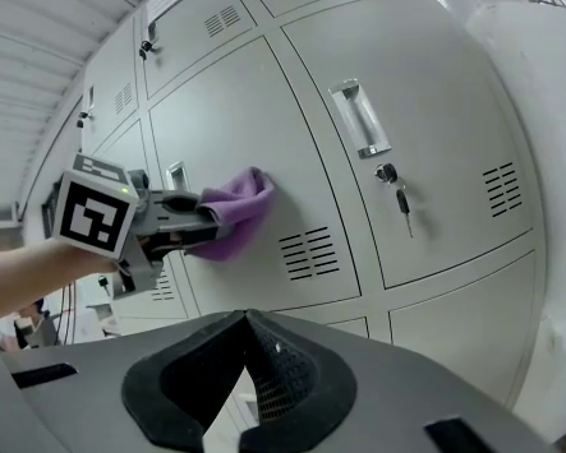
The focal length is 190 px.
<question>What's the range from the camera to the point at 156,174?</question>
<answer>Looks like 11.6 in.</answer>
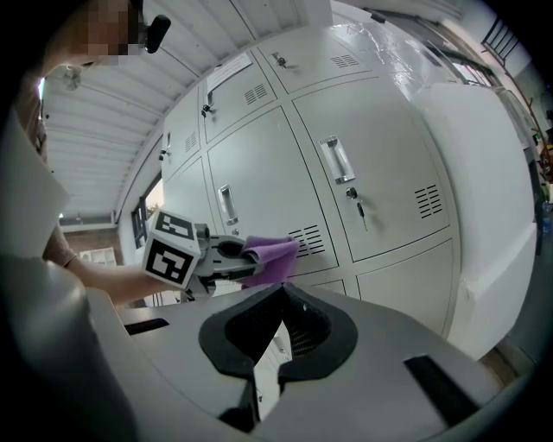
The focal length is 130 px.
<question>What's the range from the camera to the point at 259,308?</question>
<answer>Looks like 2.9 in.</answer>
